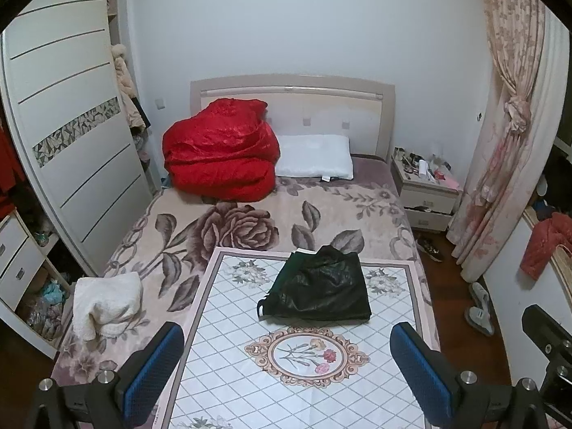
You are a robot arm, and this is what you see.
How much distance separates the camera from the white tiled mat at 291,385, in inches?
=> About 25.1 in.
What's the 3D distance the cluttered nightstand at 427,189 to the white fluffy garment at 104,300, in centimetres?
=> About 179.7 cm.
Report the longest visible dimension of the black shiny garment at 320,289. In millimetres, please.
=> About 299 mm.
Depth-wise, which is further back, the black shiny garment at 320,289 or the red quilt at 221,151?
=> The red quilt.
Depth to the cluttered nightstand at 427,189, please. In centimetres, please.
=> About 140.1 cm.
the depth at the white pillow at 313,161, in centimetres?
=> About 139.4 cm.
